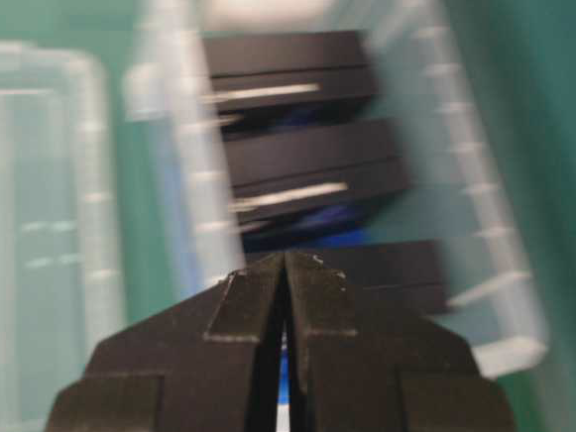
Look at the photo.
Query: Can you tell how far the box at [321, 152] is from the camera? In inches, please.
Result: 17.2
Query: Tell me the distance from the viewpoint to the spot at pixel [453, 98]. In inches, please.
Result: 17.0
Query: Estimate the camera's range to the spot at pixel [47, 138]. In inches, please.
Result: 20.0
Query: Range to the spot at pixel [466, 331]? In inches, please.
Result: 17.3
